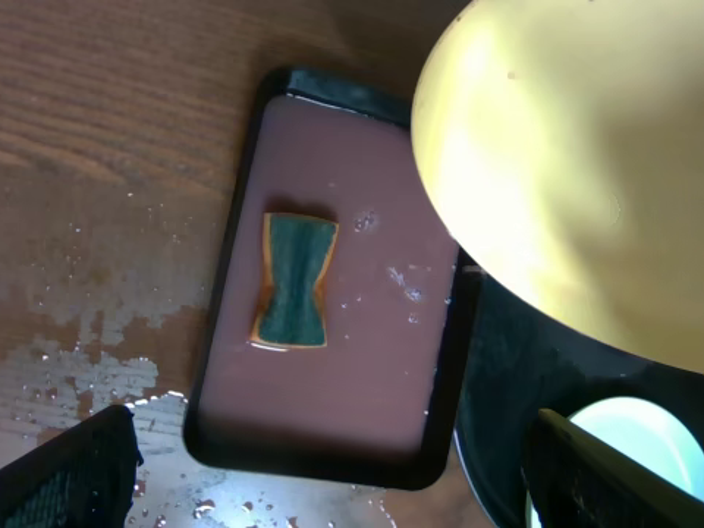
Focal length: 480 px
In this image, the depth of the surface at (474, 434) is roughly 388 mm.
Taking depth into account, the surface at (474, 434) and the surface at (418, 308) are 113 mm apart.
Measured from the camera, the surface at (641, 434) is 426 mm away.
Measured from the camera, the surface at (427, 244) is 380 mm away.
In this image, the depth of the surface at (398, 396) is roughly 373 mm.
